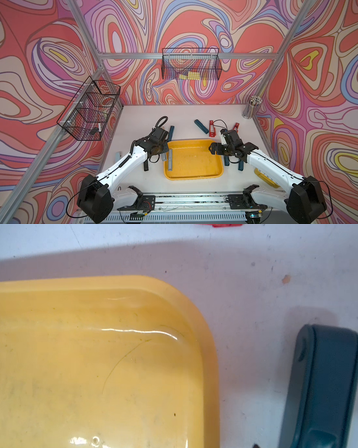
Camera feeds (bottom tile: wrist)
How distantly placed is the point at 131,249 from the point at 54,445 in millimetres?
199

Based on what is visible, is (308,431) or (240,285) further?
(240,285)

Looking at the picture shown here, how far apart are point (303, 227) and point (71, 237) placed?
0.211 meters

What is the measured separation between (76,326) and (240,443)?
0.178 meters

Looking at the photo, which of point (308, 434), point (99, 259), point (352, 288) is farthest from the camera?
point (99, 259)

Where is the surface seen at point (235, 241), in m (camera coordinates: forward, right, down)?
(0.187, 0.045, -0.072)

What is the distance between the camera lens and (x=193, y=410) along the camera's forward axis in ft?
0.606

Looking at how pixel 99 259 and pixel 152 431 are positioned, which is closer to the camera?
pixel 152 431

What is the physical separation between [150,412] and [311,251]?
0.173m

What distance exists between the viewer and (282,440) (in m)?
0.163

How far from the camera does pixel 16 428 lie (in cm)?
21.9

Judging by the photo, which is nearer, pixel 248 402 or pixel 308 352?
pixel 308 352

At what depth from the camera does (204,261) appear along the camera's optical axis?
19.0 cm

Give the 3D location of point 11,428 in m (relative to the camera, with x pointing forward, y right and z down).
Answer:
(0.221, -0.186, 0.096)

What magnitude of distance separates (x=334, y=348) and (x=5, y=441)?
0.315m

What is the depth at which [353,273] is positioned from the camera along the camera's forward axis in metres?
0.170

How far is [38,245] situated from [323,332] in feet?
0.901

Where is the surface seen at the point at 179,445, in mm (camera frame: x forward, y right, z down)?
(186, -1, 86)

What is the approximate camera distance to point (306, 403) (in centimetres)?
14.2

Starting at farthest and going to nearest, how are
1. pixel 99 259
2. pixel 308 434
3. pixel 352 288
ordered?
pixel 99 259 → pixel 352 288 → pixel 308 434

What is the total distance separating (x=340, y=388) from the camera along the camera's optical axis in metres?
0.139

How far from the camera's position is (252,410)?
0.177 m

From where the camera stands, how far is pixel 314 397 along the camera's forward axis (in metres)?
0.141
